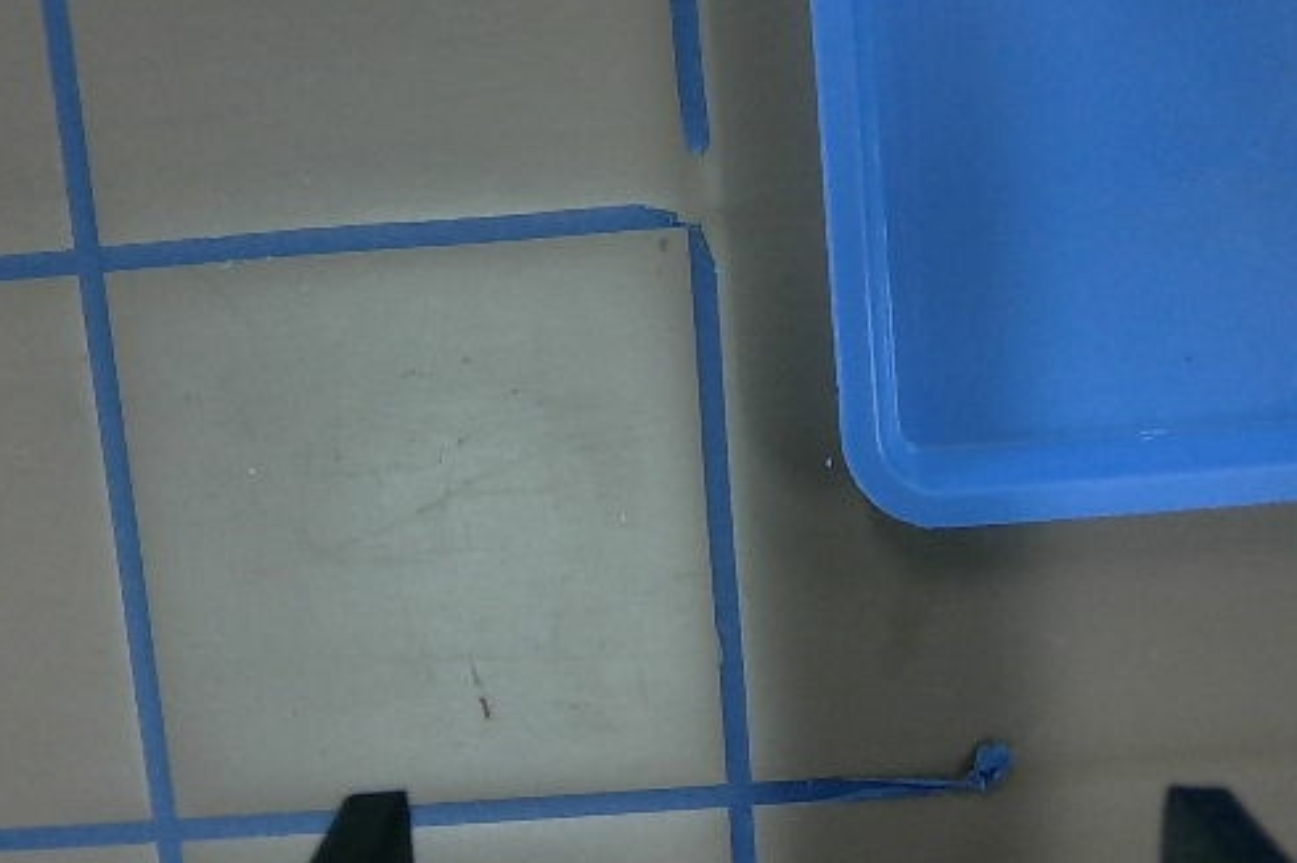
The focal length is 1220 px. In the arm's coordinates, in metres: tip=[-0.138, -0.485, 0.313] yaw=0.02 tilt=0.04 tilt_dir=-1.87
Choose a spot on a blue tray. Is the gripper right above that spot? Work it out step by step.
Blue tray: pixel (1176, 33)
Where the gripper would land: (740, 386)
Gap right in the picture ≈ 0.167 m
Gap up in the picture ≈ 0.135 m
Picture right, in the arm's axes = (cos(yaw), sin(yaw)) = (cos(0.02), sin(0.02)) = (1.000, 0.020)
Picture up, in the arm's axes = (-sin(yaw), cos(yaw)) = (-0.020, 1.000)
Move = gap right · picture right + gap up · picture up = 0.167 · (1.000, 0.020) + 0.135 · (-0.020, 1.000) = (0.164, 0.138) m
Target = tip + move = (-0.138, -0.485) + (0.164, 0.138) = (0.026, -0.347) m
Distance to move = √(0.164² + 0.138²) = 0.214 m
Lined up (within 0.02 m)? 0.214 ≥ 0.02, so no
